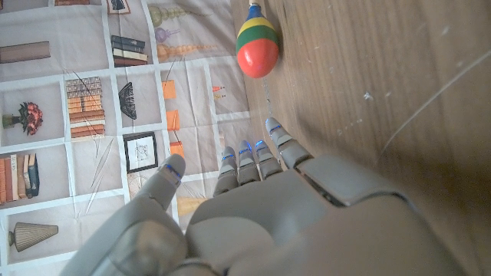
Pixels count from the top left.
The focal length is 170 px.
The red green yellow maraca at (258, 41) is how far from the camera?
20.0 cm
